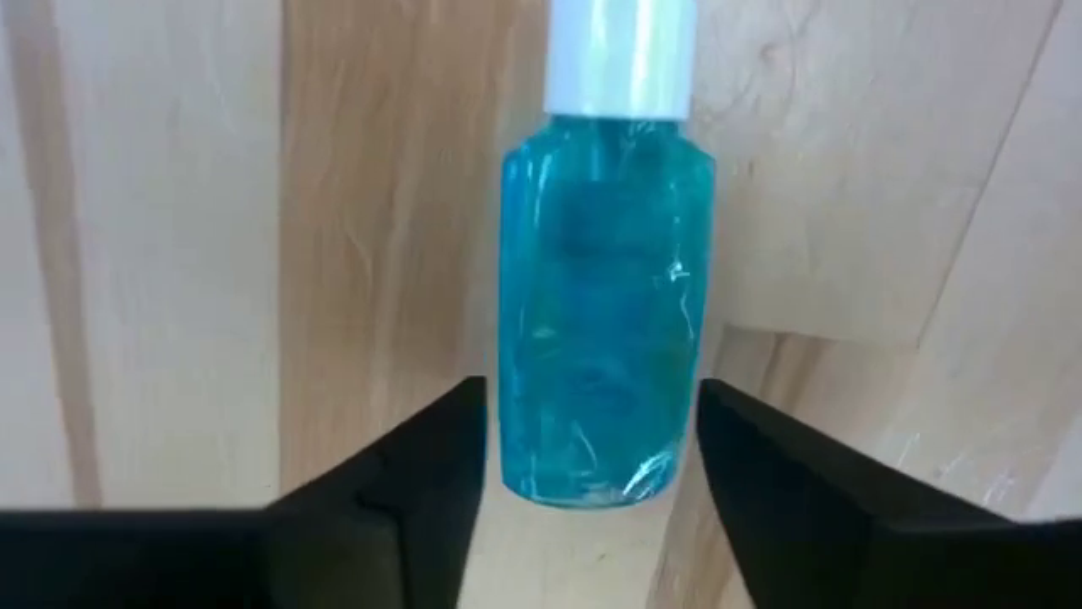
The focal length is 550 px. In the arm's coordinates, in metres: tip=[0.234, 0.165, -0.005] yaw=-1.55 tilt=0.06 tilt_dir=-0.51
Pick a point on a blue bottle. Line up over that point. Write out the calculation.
Blue bottle: pixel (602, 322)
Where the gripper would land: (593, 399)
Offset right in the image ~ -0.001 m
Offset up in the image ~ 0.020 m
Image right, in the arm's axes = (cos(yaw), sin(yaw)) = (cos(-1.55), sin(-1.55)) = (0.021, -1.000)
Image up, in the arm's axes = (-sin(yaw), cos(yaw)) = (1.000, 0.021)
Move = offset right * image right + offset up * image up = -0.001 * (0.021, -1.000) + 0.020 * (1.000, 0.021) = (0.020, 0.001) m
Target = tip + move = (0.234, 0.165) + (0.020, 0.001) = (0.254, 0.166) m
Length of the move = sqrt(0.020**2 + 0.001**2) = 0.02002 m
Lined up before the move (within 0.02 m)? 0.02002 >= 0.02, so no
